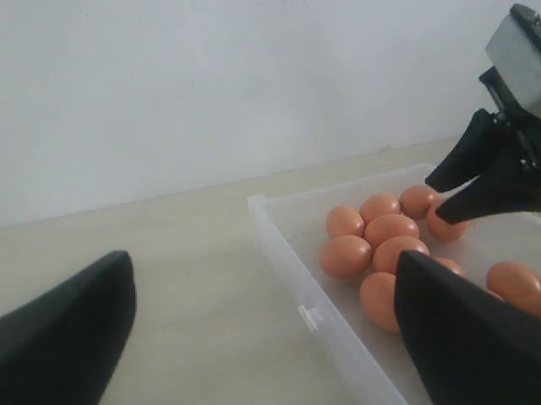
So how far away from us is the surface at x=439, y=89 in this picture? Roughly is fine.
About 70 cm
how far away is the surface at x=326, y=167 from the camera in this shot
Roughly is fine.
About 68 cm
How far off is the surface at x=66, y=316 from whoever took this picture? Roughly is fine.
About 9 cm
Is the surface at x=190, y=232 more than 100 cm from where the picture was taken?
No
